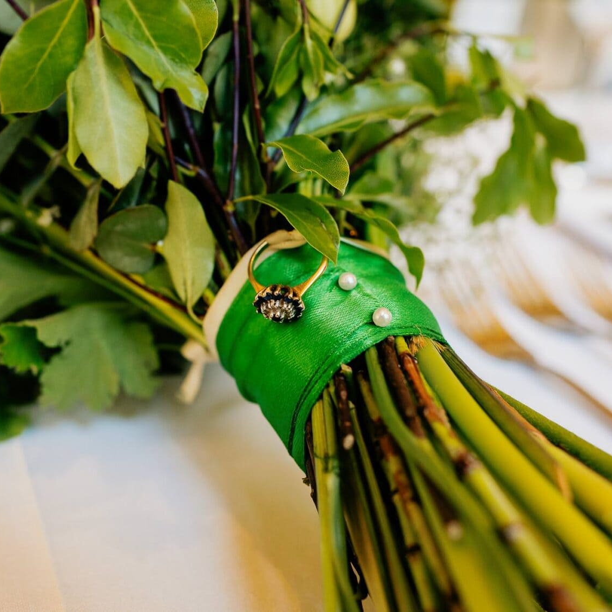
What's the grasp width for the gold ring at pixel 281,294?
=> 2.0 centimeters
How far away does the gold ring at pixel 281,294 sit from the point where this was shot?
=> 17.1 centimeters
